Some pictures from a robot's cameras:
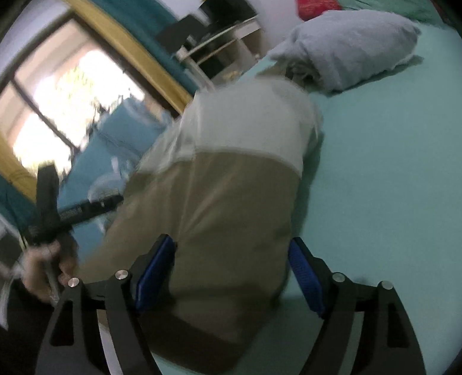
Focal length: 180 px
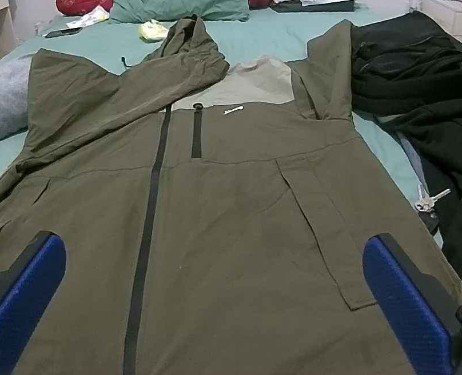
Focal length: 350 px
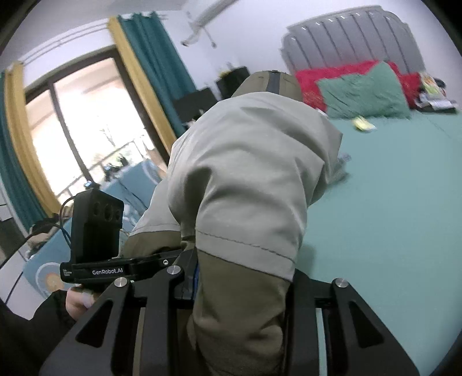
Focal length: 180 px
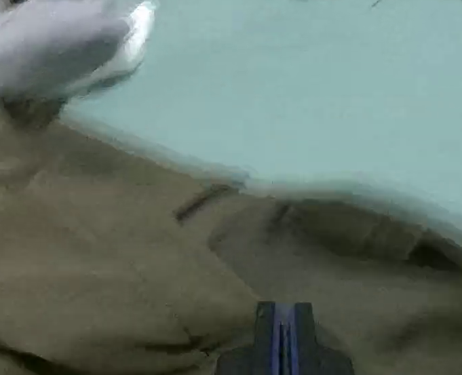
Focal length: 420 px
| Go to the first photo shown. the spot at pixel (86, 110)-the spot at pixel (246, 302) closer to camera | The spot at pixel (246, 302). |
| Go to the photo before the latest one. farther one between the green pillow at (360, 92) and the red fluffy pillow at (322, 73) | The red fluffy pillow. |
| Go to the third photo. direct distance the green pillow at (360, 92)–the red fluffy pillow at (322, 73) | 50.5 cm. |
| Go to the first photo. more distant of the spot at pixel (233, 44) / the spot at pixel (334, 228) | The spot at pixel (233, 44). |
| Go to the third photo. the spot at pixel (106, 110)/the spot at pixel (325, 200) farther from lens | The spot at pixel (106, 110). |
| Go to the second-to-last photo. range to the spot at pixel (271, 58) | 142.8 cm. |
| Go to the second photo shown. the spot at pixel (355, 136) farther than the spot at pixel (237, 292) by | 16.4 cm. |
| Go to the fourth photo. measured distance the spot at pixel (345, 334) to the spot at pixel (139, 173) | 19.8 cm. |
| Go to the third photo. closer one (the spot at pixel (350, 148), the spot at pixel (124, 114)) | The spot at pixel (350, 148). |
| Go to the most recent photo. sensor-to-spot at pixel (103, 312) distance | 17.8 cm. |
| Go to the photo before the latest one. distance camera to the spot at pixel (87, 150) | 206.2 cm. |
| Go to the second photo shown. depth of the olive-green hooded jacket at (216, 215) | 43.1 cm. |
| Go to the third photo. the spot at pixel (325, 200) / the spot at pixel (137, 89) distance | 174.8 cm. |
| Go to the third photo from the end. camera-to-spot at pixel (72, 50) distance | 103.3 cm. |
